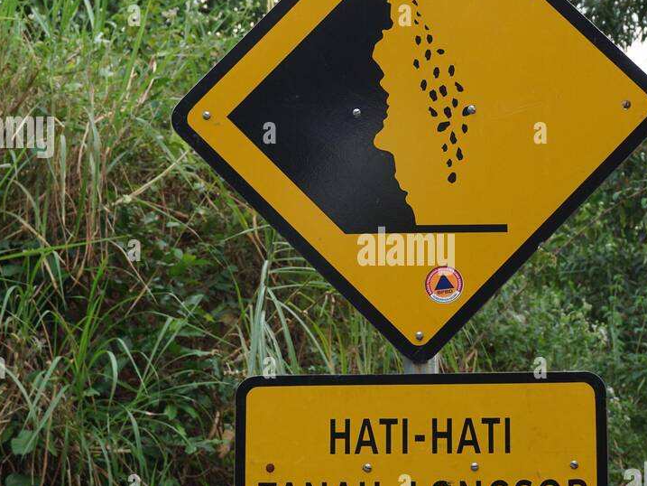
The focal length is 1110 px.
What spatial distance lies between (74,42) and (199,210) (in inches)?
37.2

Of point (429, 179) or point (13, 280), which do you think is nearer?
point (429, 179)

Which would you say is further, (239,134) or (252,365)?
(252,365)

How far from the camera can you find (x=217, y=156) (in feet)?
7.14

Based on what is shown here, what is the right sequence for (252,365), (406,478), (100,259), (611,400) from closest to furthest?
(406,478) → (252,365) → (100,259) → (611,400)

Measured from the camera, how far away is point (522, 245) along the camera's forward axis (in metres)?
2.04

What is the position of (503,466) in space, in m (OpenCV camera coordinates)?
(0.32, 0.40, 1.94)

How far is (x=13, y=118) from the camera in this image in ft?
13.8

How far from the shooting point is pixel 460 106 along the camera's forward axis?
6.90 ft

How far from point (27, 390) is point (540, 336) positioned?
2.70m

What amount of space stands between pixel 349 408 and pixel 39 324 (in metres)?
2.11

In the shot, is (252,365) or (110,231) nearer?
(252,365)

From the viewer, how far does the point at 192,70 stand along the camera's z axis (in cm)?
501

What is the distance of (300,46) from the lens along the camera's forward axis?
7.25ft

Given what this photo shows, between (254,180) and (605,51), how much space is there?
28.4 inches

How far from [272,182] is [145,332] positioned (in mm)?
2019

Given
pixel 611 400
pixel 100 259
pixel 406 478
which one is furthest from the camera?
pixel 611 400

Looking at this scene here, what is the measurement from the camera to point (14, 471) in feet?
11.6

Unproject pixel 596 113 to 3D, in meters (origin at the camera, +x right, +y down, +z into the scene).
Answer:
(0.52, -0.25, 2.09)

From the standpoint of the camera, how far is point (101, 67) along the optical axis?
463cm

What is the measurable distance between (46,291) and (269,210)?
1994 millimetres

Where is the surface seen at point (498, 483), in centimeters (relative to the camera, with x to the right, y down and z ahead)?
(31, 43, 194)

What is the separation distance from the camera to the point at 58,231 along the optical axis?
4.07 m
